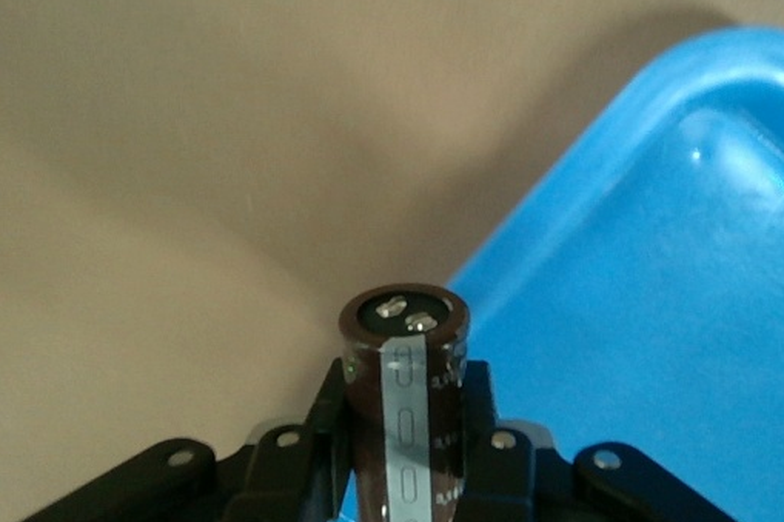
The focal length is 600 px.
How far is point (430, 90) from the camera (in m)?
0.19
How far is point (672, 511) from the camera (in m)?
0.10
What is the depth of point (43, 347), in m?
0.24
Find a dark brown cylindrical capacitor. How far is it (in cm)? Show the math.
Position in the image: (402, 330)
Endpoints: (355, 418), (461, 418)
Apparent size = 461 - 355 = 106 px
Actual size ~ 2.4 cm
Distance from the camera = focal length * actual size / apparent size = 600 * 2.4 / 106 = 13.6 cm
